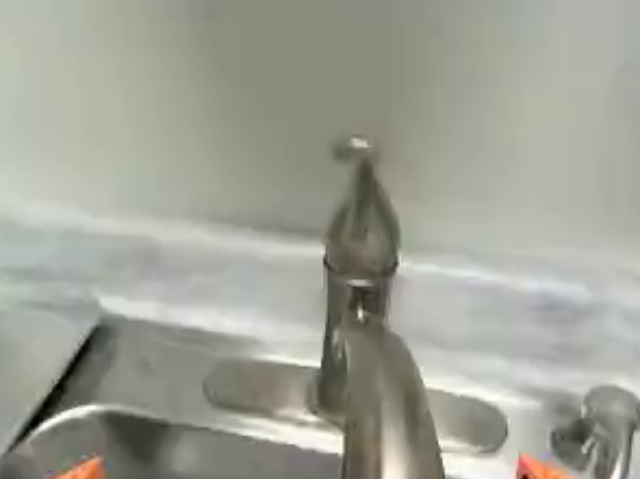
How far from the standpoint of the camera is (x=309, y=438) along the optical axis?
40.3 centimetres

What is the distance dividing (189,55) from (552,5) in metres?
0.23

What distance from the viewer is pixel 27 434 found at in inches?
15.74

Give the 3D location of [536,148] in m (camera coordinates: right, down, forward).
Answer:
(0.149, -0.059, 0.384)

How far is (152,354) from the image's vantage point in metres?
0.47

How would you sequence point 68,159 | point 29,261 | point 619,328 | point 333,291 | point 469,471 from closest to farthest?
point 333,291 → point 469,471 → point 619,328 → point 68,159 → point 29,261

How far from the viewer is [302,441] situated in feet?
1.32

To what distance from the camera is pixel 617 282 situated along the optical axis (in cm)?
41.9

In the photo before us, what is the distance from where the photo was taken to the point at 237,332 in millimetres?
494

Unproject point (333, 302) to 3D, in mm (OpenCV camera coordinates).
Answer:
(8, 43, 346)

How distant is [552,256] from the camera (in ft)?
1.42

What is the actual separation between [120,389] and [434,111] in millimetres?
343

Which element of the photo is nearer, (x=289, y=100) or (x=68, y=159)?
(x=289, y=100)

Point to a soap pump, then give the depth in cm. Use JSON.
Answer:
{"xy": [606, 436], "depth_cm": 36.0}

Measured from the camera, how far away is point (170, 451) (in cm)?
44.1

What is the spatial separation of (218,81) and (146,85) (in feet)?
0.19

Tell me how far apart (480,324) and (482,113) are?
0.17 metres

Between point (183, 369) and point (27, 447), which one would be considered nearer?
point (27, 447)
